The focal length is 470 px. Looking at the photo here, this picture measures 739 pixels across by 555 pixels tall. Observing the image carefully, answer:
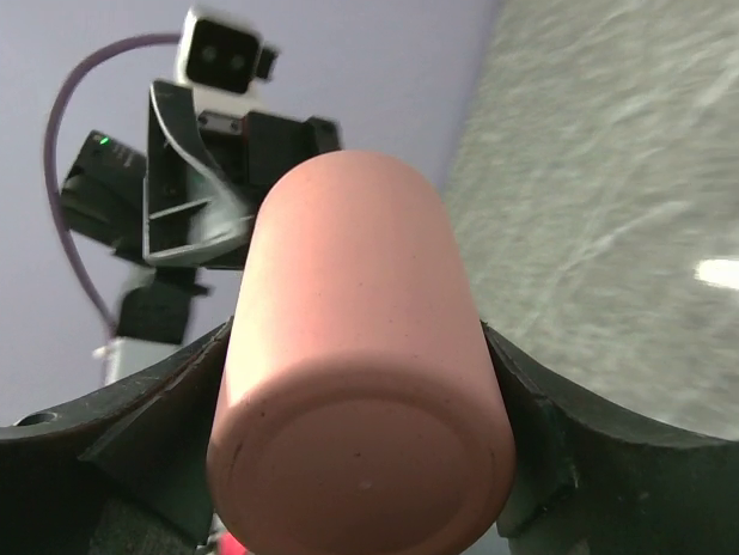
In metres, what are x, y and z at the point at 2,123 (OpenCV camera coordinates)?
(-0.498, -0.209, 0.635)

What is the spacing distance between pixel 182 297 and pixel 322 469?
304 millimetres

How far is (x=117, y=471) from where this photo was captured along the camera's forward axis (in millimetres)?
76

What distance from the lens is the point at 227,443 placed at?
0.094 metres

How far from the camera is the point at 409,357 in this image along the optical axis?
3.76 inches

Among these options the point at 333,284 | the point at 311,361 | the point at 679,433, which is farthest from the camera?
the point at 333,284

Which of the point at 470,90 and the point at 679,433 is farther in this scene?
the point at 470,90

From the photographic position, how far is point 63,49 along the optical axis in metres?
0.642

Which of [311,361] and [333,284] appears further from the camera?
[333,284]

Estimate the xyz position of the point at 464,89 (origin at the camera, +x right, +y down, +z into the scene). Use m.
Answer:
(0.176, -0.349, 0.866)

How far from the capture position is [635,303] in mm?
469

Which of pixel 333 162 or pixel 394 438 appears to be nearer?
pixel 394 438

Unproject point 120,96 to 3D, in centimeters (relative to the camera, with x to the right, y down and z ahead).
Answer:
(-35.9, -26.1, 67.3)

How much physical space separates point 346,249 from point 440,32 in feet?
2.735

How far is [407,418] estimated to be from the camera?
9.5cm

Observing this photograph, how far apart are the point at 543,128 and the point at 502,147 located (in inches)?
3.36

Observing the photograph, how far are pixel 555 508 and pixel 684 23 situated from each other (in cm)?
59.9

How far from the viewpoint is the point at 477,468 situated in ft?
0.331

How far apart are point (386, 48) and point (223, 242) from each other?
2.330 feet

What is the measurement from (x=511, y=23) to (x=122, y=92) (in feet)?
2.082

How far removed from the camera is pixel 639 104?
519 mm

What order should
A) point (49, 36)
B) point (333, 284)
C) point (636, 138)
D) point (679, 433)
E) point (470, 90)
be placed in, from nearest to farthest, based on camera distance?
1. point (679, 433)
2. point (333, 284)
3. point (636, 138)
4. point (49, 36)
5. point (470, 90)

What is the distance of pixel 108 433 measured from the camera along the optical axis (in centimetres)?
7.4
